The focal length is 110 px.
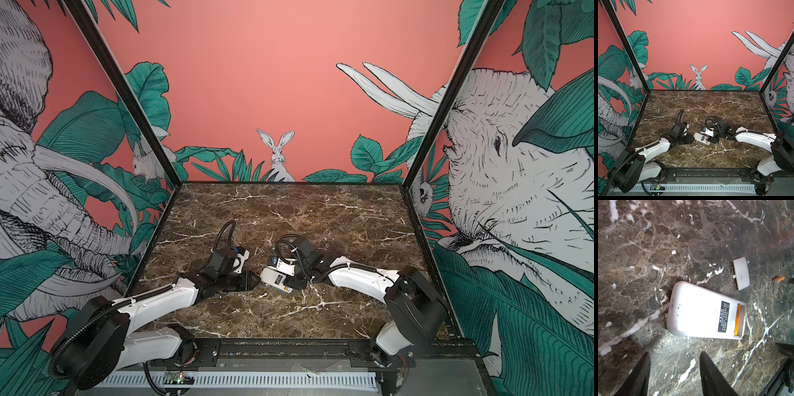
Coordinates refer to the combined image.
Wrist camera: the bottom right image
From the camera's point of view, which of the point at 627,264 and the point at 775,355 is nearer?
the point at 627,264

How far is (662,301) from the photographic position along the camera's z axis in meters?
0.115

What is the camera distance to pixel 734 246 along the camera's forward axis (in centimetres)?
20.2

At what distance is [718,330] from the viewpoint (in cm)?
14.6

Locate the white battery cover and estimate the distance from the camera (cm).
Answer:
[740,272], 20.4 cm

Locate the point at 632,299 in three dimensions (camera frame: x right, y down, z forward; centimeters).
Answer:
(-6.0, 0.2, 9.5)

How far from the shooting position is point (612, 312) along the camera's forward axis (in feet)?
0.274

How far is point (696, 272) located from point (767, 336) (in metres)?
0.237

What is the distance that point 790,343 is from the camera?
38.8 cm

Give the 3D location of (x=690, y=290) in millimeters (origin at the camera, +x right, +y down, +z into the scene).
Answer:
(-7, -7, 118)

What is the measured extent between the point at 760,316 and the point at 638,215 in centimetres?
27.4

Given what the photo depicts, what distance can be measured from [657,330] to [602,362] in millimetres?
53

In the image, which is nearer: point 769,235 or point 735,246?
point 735,246

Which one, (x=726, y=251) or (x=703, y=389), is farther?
(x=726, y=251)

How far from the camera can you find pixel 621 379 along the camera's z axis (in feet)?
0.296

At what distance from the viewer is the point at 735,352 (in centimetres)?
20.8

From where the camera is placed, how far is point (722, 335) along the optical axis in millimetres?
153
